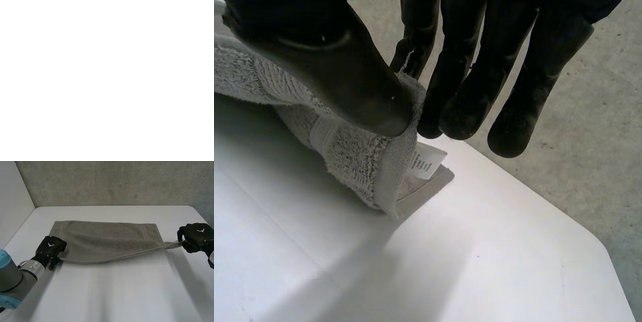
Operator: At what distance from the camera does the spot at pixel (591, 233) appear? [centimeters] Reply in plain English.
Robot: Looks like 61.8 centimeters.
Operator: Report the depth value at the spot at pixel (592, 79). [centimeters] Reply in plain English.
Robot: Somewhere near 55.8 centimeters.
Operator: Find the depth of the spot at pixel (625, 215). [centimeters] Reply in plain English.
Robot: Depth: 58.4 centimeters.
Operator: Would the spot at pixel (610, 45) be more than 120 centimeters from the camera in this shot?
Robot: no
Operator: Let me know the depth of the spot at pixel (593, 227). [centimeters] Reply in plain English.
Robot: Maybe 61.6 centimeters.
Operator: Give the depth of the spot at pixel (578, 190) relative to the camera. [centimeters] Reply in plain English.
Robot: Somewhere near 61.5 centimeters.
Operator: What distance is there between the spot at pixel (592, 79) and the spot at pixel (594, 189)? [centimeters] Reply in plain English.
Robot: Just about 24.5 centimeters.
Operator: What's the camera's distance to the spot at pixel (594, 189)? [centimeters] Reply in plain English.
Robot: The camera is 59.9 centimeters from the spot at pixel (594, 189).
